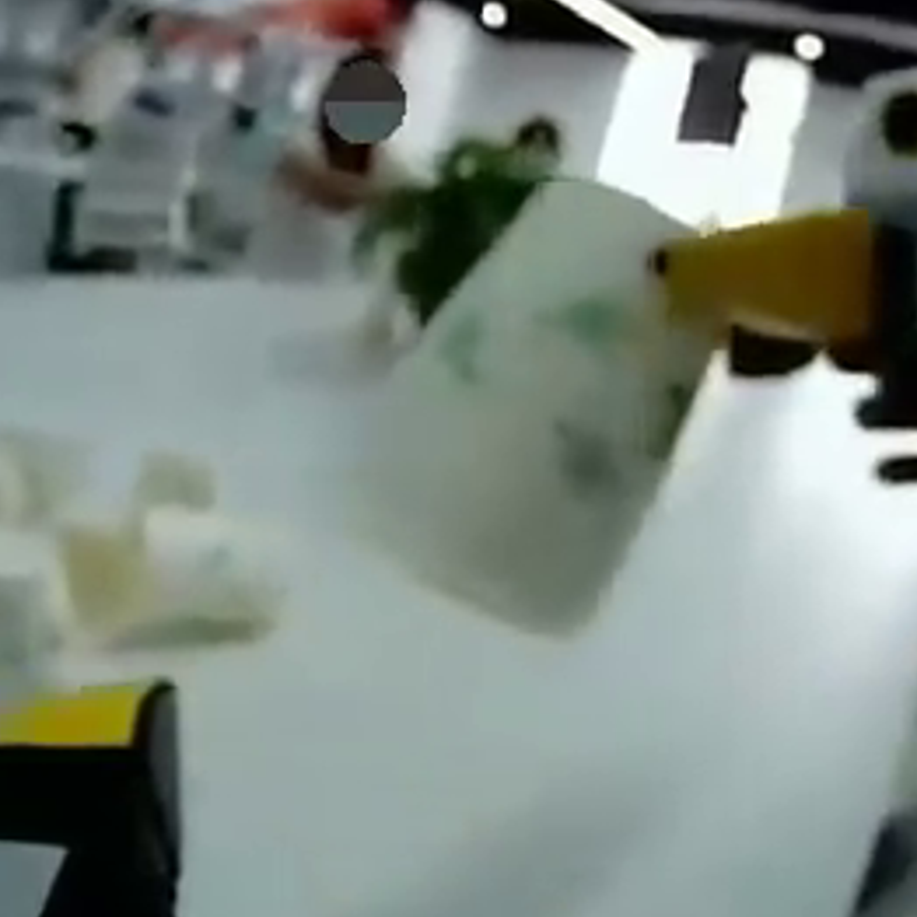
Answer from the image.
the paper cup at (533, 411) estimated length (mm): 87
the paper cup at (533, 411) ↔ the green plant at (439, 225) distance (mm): 716
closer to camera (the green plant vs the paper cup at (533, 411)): paper cup
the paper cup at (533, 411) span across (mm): 54
